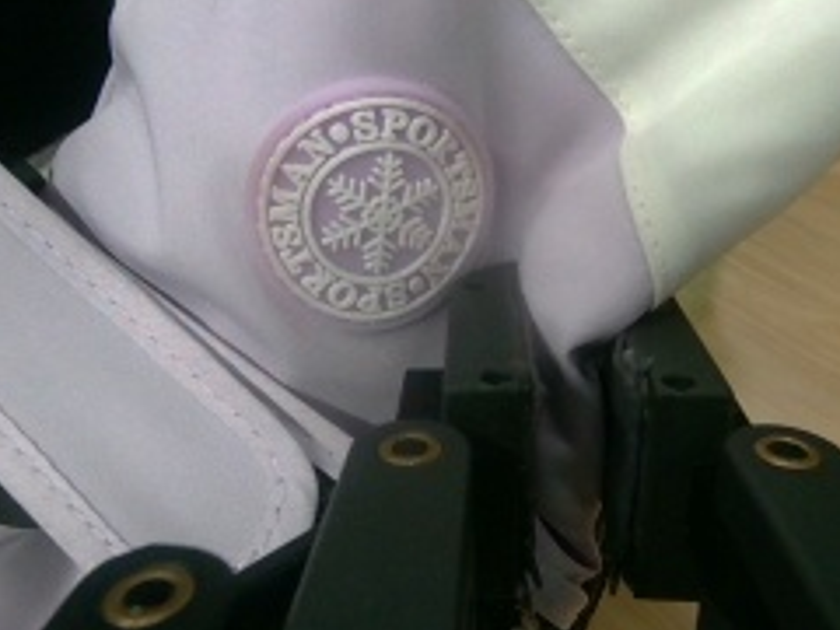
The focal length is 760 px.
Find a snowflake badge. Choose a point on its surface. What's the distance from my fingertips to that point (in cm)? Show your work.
Where the fingertips would meet: at (538, 341), depth ≈ 11.2 cm
Snowflake badge: at (372, 190), depth ≈ 8.9 cm
Forward = object depth - fingertip depth = 8.9 - 11.2 = -2.3 cm
Right of the fingertips ≈ -2.1 cm
Down from the fingertips ≈ -1.9 cm
Distance = sqrt(forward^2 + right^2 + down^2) = sqrt((-2.3)^2 + (-2.1)^2 + (-1.9)^2) = 3.6 cm
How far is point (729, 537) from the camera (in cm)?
7.2
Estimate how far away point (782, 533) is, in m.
0.059
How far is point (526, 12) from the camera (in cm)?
8.5
